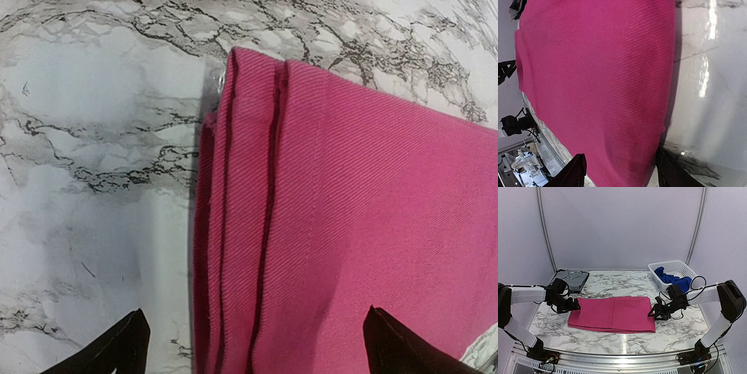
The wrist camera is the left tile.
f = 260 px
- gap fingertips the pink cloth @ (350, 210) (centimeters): 7
